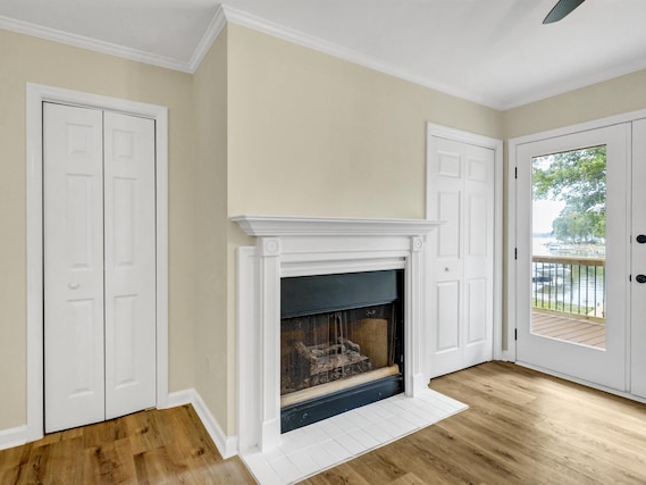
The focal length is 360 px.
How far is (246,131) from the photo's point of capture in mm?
2109

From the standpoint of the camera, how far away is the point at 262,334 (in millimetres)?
2092

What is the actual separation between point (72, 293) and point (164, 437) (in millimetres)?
1083

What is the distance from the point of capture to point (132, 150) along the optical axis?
2516 mm

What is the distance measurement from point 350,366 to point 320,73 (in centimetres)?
203

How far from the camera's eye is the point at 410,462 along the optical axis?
1987mm

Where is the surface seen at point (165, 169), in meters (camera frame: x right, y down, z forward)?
(-1.12, -0.52, 2.60)

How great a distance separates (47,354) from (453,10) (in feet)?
10.4

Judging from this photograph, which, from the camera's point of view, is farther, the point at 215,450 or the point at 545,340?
the point at 545,340

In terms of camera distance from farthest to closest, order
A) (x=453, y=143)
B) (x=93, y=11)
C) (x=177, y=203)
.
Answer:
(x=453, y=143) → (x=177, y=203) → (x=93, y=11)

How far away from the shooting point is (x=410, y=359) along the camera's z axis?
2.73 metres

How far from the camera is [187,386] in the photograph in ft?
8.87

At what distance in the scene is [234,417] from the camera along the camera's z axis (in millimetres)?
2093

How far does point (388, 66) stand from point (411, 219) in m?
1.16

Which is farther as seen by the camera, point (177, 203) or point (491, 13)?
point (177, 203)

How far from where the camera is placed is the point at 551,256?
10.4ft

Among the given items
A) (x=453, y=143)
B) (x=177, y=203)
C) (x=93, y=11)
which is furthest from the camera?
(x=453, y=143)

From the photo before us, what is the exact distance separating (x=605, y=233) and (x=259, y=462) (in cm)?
301

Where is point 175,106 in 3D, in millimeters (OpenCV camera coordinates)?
(-1061, -980, 2632)

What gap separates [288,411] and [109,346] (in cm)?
129

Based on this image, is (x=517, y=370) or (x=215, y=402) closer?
(x=215, y=402)

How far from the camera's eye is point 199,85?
254 centimetres

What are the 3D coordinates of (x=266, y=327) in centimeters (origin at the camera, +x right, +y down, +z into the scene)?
(-33, 49, 211)
